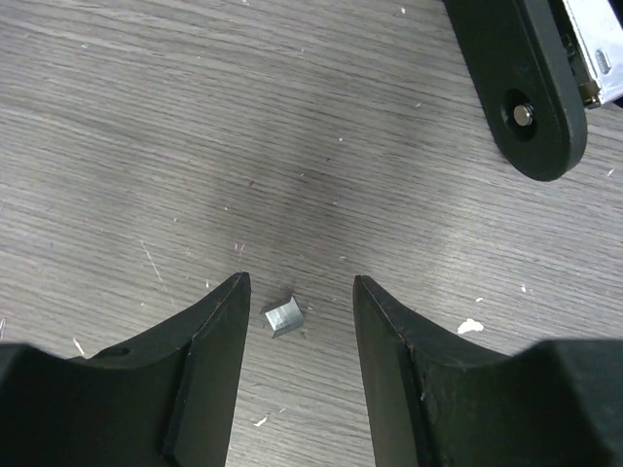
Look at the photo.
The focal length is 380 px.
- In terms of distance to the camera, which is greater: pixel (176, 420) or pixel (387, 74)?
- Pixel (387, 74).
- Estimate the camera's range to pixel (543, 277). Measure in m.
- 0.159m.
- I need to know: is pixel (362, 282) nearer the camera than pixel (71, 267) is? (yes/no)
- Yes.
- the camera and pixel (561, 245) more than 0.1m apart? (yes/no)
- Yes.
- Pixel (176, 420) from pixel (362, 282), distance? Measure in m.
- 0.080m.
